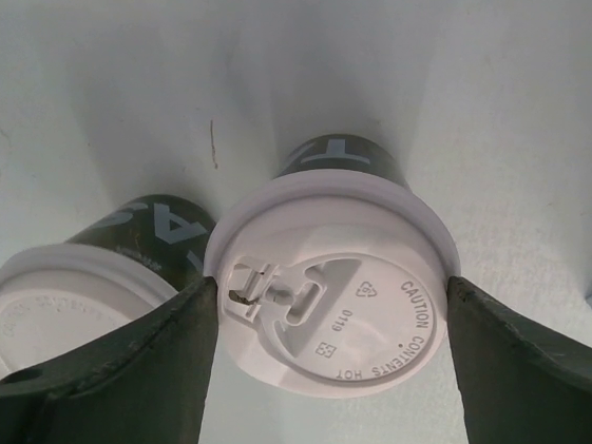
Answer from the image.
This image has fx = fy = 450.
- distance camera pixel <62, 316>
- about 16.9 cm
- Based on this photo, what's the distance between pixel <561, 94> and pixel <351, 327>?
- about 15.1 cm
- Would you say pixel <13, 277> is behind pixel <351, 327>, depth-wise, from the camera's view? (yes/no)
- yes
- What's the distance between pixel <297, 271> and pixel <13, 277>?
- about 10.6 cm
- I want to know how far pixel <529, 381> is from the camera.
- about 7.9 cm
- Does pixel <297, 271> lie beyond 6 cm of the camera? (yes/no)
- yes
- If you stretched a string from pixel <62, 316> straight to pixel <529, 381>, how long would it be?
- about 15.5 cm
